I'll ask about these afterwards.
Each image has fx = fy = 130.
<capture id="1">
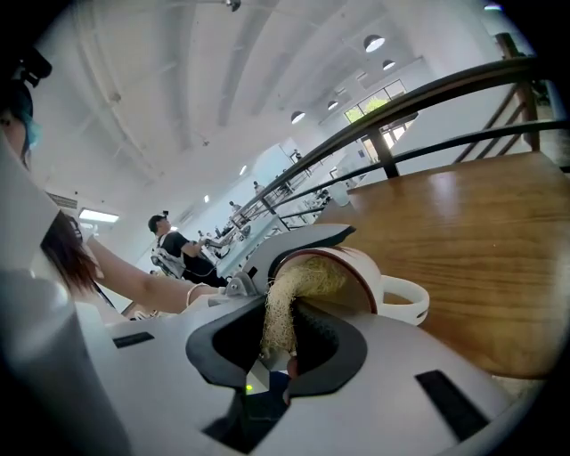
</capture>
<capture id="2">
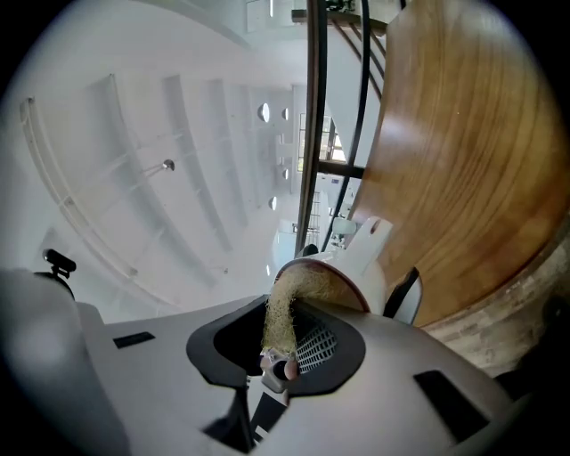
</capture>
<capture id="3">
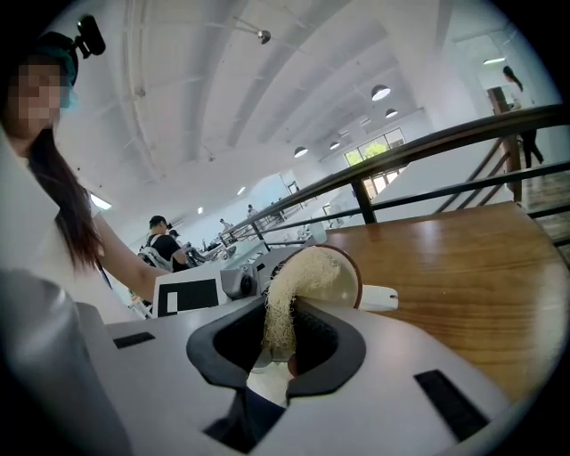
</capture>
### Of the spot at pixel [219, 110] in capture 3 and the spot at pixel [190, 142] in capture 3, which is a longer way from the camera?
spot at pixel [190, 142] in capture 3

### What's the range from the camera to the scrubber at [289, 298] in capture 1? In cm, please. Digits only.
9.1

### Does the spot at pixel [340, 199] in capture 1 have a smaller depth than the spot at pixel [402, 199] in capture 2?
no

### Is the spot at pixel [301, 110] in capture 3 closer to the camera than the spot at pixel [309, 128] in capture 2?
no

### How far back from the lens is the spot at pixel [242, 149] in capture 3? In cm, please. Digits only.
387.3

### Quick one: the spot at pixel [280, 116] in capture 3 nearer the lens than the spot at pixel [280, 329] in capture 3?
no

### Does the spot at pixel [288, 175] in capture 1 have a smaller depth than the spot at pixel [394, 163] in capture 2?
no

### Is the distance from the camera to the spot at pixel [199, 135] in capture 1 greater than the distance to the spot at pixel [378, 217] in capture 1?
yes

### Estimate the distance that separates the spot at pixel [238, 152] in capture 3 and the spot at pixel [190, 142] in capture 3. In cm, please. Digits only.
151.6

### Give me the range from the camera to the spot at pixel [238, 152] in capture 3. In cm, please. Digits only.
384.7

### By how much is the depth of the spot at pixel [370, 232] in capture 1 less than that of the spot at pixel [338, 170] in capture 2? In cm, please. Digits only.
24.7

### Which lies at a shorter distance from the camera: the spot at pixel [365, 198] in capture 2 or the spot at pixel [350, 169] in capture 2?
spot at pixel [365, 198] in capture 2

